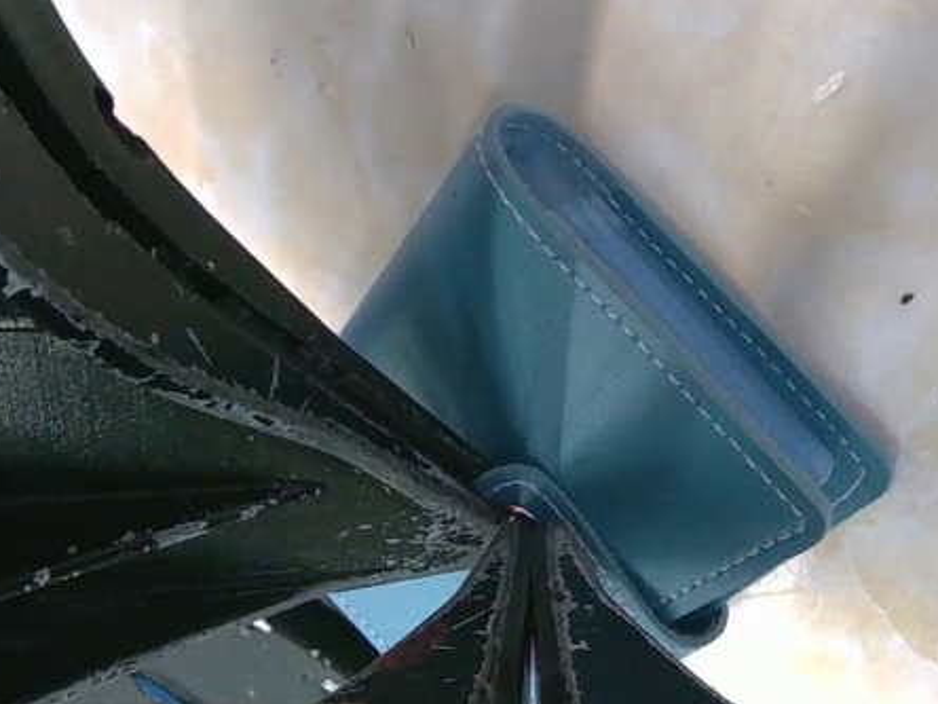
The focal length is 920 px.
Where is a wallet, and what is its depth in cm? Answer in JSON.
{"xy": [548, 320], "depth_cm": 13.1}
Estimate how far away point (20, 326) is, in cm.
8.4
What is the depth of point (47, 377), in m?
0.095
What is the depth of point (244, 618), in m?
0.132
